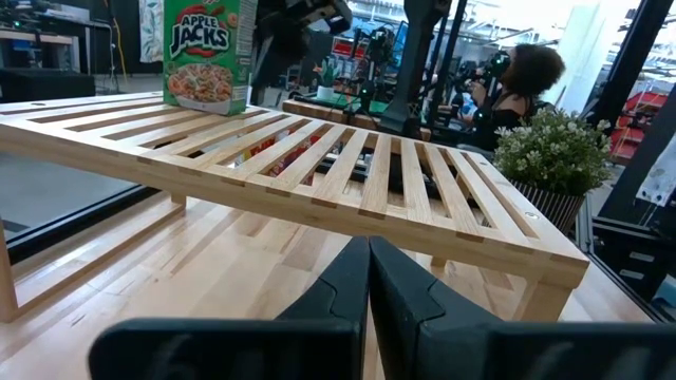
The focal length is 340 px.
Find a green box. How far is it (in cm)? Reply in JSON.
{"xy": [207, 24], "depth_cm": 31.6}
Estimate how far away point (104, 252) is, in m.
0.374
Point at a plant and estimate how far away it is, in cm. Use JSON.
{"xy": [552, 151], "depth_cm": 51.5}
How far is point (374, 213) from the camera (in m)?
0.193
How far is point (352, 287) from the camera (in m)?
0.069
